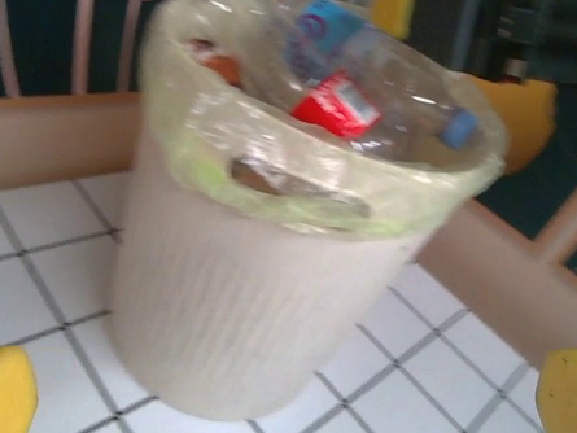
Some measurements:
depth of pixel x=248, y=60 = 40.7 centimeters
the bin @ x=230, y=288 depth estimate = 33.3 centimeters
farther from camera (pixel x=528, y=210 vs pixel x=123, y=370) = pixel x=528, y=210
farther item, pixel x=209, y=297 vs pixel x=278, y=25 = pixel x=278, y=25
pixel x=101, y=363 camera range = 45.7 centimeters
pixel x=387, y=127 distance to camera = 38.1 centimeters
estimated 3D distance, the bin @ x=230, y=288 to pixel x=278, y=25 = 21.9 centimeters
